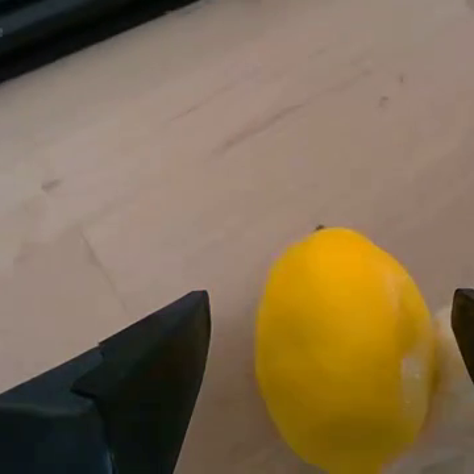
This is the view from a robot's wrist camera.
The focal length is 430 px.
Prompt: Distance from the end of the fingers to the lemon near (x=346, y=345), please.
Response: 11mm

